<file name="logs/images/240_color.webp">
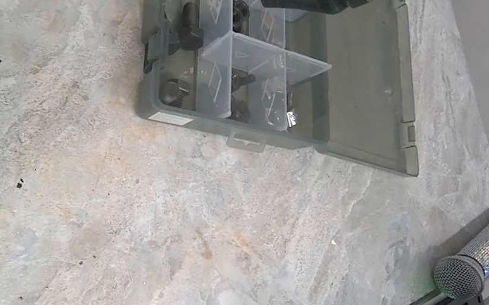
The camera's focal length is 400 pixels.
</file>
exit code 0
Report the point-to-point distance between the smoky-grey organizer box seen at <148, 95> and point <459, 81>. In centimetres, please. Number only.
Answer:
55.9
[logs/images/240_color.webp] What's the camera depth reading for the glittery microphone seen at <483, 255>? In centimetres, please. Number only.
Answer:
59.2
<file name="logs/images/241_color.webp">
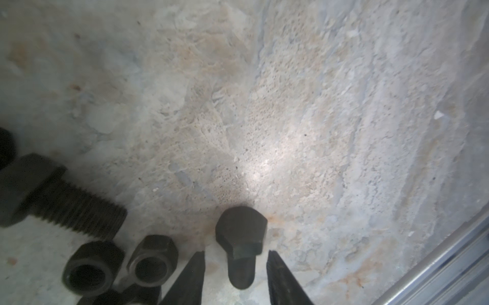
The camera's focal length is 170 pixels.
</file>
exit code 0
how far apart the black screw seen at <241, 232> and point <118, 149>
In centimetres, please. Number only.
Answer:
6.5
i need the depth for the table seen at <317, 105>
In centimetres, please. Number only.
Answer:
8.8
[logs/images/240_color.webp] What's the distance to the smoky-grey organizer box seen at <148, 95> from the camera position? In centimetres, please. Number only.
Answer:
33.1
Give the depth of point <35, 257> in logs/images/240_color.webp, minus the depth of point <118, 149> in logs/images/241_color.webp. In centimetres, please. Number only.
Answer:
20.2
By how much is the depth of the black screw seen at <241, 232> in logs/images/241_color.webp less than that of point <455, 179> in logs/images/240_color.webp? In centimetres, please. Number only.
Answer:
58.2
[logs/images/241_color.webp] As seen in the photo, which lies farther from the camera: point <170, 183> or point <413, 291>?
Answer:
point <413, 291>
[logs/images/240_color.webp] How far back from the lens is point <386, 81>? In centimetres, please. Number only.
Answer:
59.4
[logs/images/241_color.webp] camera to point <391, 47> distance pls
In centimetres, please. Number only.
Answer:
8.8
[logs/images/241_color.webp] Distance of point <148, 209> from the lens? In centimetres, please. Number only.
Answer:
8.4
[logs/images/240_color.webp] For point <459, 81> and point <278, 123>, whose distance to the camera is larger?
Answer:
point <459, 81>
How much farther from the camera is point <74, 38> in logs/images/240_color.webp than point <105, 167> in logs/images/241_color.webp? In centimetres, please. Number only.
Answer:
25.0
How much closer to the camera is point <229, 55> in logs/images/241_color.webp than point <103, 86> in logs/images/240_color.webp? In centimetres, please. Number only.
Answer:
26.1
